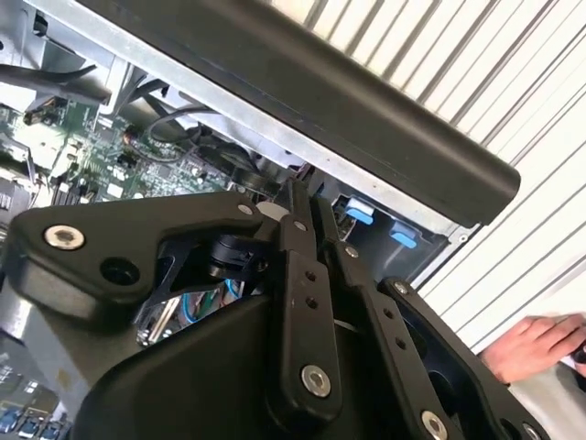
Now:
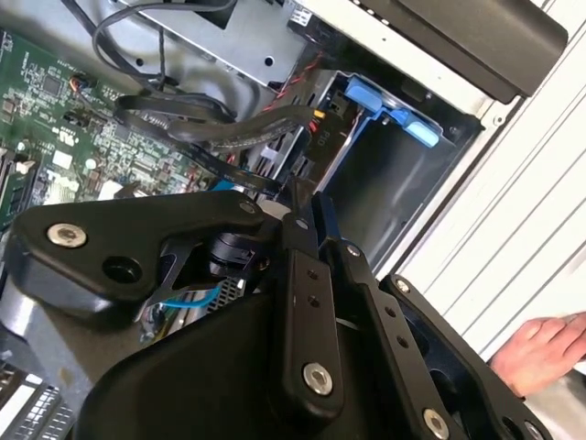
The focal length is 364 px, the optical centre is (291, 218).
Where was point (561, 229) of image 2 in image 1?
[549, 258]
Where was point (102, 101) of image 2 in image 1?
[148, 146]
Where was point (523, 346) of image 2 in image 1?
[513, 340]
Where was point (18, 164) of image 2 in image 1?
[82, 198]
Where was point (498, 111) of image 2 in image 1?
[462, 232]
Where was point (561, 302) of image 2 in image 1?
[553, 306]
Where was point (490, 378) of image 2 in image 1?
on the gripper
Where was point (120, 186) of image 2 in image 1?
hidden
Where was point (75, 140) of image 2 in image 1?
[125, 176]
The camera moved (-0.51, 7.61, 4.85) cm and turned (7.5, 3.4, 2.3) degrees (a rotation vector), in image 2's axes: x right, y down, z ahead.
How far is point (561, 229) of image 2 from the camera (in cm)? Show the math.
In image 1: (549, 258)
Lens distortion: small
Without the rotation = (549, 258) rotated by (-7.5, -3.4, -2.3) degrees = (525, 295)
Disparity in y = 295 - 229 = 66 px
Pixels from centre = 295 - 218 = 77 px
Depth = (focal length × move down - pixels from centre × move ahead) / disparity = (364 × 7.61 - 77 × 4.85) / 66 = (2770.04 - 373.45) / 66 = 2396.59 / 66 = 36.3 cm
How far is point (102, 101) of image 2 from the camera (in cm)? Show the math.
In image 1: (148, 146)
Lens distortion: small
Without the rotation = (148, 146) rotated by (-7.5, -3.4, -2.3) degrees = (123, 200)
Disparity in y = 200 - 101 = 99 px
Pixels from centre = 200 - 218 = -18 px
Depth = (focal length × move down - pixels from centre × move ahead) / disparity = (364 × 7.61 - (-18) × 4.85) / 99 = (2770.04 - (-87.3)) / 99 = 2857.34 / 99 = 28.9 cm
